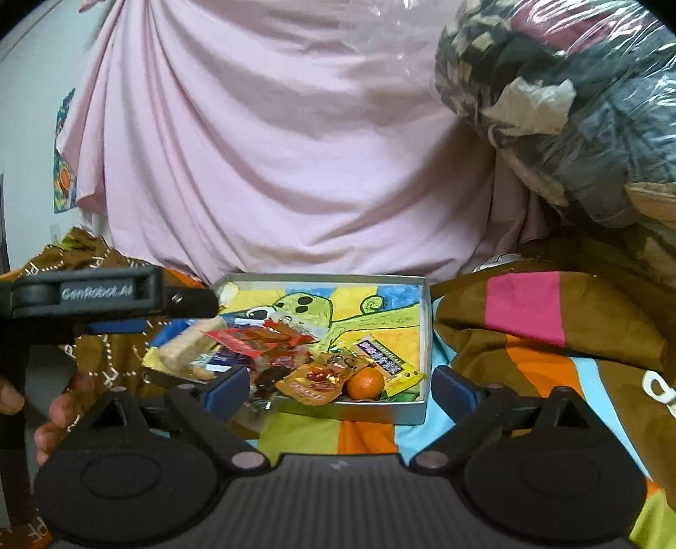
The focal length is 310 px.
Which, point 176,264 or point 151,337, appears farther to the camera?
point 176,264

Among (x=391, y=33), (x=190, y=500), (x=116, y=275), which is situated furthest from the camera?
(x=391, y=33)

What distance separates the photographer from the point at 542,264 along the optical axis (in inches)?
14.85

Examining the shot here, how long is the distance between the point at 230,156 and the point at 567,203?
54.0cm

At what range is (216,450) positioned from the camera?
0.057 m

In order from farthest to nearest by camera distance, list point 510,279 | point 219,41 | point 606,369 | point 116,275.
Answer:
point 219,41
point 510,279
point 606,369
point 116,275

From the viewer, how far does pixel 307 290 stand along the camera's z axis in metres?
0.512

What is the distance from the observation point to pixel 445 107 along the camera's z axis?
44.9 cm

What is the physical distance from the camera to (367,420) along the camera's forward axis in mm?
285

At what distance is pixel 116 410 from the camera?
68mm

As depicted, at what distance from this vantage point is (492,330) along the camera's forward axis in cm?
30.2

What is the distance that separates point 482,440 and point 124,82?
0.790 meters

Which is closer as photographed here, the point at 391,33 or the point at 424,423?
the point at 424,423

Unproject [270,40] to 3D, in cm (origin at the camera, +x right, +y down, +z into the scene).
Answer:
(-13.8, -49.4, 45.1)

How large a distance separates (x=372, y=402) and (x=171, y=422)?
22.3 centimetres

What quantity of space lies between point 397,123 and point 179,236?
1.423ft

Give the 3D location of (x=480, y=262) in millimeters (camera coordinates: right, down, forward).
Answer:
(226, -51, 472)

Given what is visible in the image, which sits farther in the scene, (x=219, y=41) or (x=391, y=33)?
(x=219, y=41)

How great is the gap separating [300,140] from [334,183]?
0.338 feet

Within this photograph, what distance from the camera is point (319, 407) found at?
0.939 ft

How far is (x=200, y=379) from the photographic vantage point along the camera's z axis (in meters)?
0.317

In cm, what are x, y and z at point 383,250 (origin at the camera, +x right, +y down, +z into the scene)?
(6.9, -7.0, 49.6)

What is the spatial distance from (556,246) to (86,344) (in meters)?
0.732
